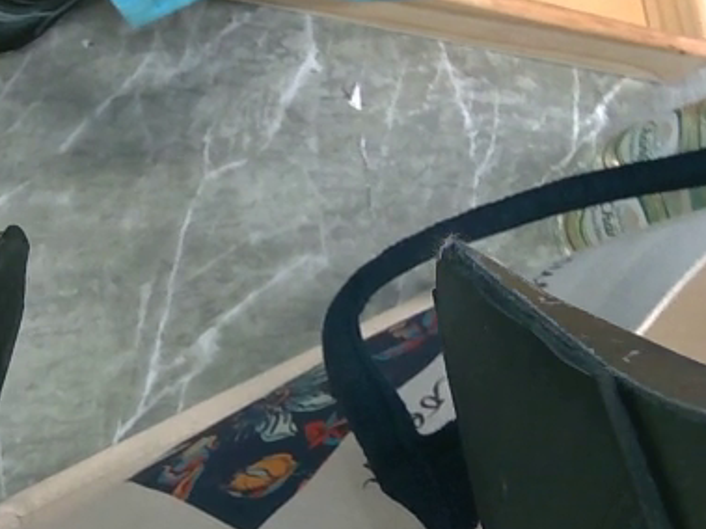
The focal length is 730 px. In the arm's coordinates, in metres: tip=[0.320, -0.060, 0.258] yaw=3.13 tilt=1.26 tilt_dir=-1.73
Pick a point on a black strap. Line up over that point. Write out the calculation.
Black strap: pixel (418, 468)
Going straight down, the gripper lands at: (35, 355)
Error right in the image ≈ 0.045 m
Error up in the image ≈ -0.041 m
Image right, in the arm's axes = (cos(yaw), sin(yaw)) = (cos(3.13), sin(3.13)) = (-1.000, 0.012)
Image up, in the arm's axes = (-sin(yaw), cos(yaw)) = (-0.012, -1.000)
Move = error right × image right + error up × image up = 0.045 × (-1.000, 0.012) + (-0.041) × (-0.012, -1.000) = (-0.045, 0.042) m
Target = tip + move = (0.320, -0.060) + (-0.045, 0.042) = (0.275, -0.018) m
Distance to move = √((-0.045)² + 0.042²) = 0.062 m
Lined up before moving (within 0.02 m)? 0.062 ≥ 0.02, so no
